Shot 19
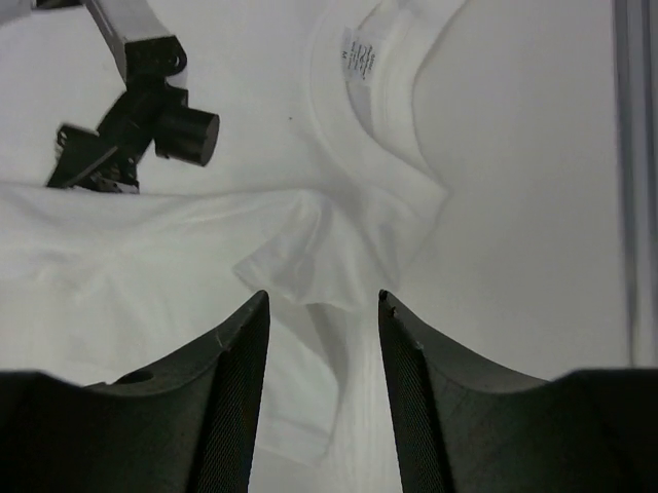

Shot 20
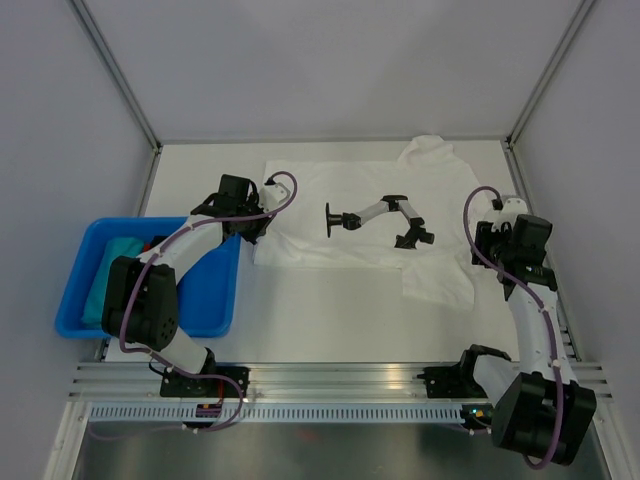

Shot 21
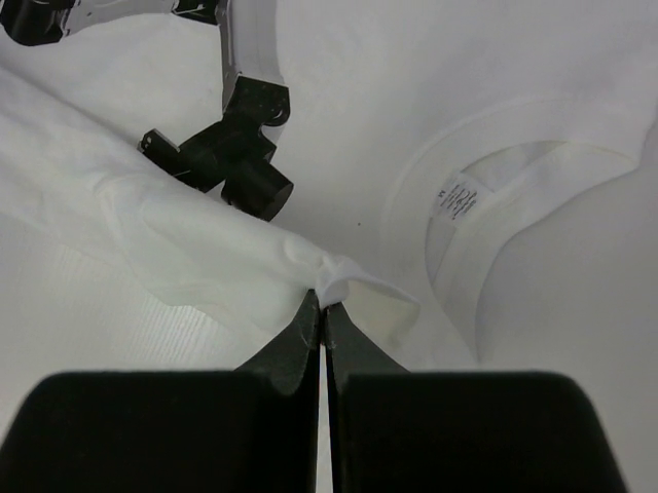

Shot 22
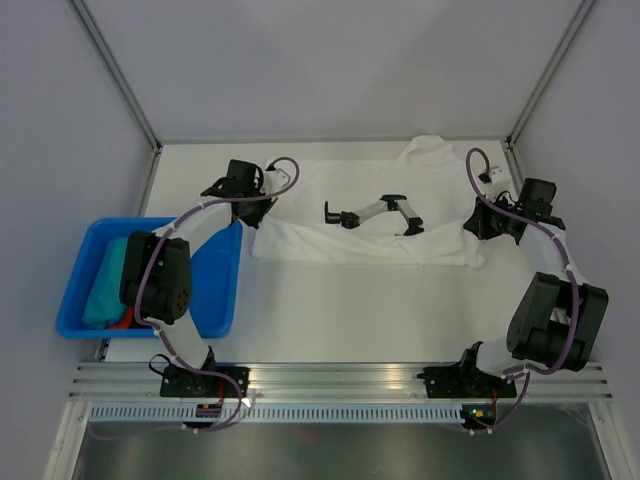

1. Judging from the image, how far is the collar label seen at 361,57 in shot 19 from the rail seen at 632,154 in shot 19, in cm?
about 19.3cm
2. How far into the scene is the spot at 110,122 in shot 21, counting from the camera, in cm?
about 27.3cm
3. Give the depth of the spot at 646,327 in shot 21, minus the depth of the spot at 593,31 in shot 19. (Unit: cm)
-4.0cm
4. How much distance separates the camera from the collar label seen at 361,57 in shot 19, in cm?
about 26.8cm
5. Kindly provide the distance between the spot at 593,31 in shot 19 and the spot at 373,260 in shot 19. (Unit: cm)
about 21.5cm
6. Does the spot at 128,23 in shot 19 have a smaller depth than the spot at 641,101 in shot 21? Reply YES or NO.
NO
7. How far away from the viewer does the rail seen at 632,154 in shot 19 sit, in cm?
about 26.6cm
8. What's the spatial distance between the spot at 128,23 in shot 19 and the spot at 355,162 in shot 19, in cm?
about 18.0cm
